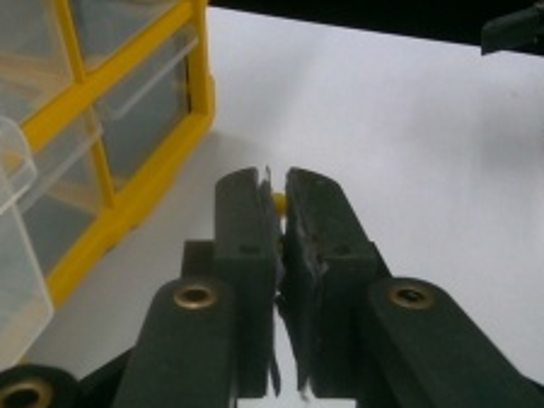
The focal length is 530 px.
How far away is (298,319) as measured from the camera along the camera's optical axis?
0.289 feet

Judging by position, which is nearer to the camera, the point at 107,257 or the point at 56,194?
the point at 56,194

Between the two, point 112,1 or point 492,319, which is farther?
point 492,319

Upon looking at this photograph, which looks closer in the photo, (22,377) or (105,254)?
(22,377)

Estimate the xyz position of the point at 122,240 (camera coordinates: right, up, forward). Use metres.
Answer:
(-0.101, -0.024, 0.347)

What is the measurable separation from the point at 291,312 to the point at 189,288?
0.079 ft

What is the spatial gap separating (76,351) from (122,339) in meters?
0.026

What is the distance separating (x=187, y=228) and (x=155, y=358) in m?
0.300

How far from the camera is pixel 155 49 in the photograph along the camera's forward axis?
0.325 metres

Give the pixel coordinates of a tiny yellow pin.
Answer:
(279, 204)

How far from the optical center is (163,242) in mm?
348

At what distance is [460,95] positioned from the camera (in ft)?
1.595

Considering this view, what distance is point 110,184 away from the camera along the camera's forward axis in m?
0.323

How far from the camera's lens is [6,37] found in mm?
214

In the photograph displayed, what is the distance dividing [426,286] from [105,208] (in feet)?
0.940

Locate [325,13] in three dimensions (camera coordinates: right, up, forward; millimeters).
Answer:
(83, 304, 833)

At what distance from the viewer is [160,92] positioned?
1.180 feet

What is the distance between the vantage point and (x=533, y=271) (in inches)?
13.69
